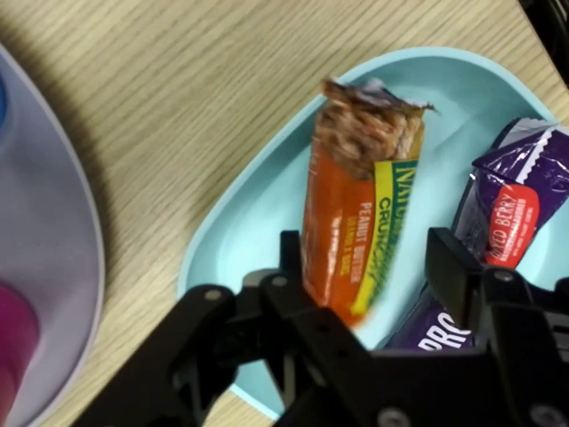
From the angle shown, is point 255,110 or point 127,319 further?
point 127,319

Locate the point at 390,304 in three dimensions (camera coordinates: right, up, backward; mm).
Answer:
(59, -50, -239)

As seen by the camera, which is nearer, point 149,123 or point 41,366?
point 149,123

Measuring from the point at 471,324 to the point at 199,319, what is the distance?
82 millimetres

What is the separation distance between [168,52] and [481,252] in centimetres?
16.2

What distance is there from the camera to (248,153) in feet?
0.67

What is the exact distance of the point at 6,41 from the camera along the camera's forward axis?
0.17 metres

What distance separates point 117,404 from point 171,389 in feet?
0.03

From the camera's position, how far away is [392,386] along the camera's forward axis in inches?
3.04

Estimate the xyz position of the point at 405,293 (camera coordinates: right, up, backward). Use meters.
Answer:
(0.066, -0.044, -0.238)

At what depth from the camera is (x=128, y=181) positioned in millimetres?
199

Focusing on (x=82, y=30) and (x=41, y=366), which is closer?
(x=82, y=30)

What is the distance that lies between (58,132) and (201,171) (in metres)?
0.06

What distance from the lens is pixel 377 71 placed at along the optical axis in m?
0.18

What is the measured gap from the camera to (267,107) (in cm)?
19.7

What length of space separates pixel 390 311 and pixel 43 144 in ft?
0.62

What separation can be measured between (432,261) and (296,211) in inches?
2.97

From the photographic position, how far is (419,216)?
22.5 cm

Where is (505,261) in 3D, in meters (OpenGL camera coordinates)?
(0.095, -0.021, -0.187)

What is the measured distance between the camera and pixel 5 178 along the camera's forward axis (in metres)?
0.19

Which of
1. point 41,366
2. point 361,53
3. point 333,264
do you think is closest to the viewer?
point 333,264

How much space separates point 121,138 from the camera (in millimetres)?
193

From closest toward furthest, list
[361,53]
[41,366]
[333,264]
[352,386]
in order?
1. [352,386]
2. [333,264]
3. [361,53]
4. [41,366]
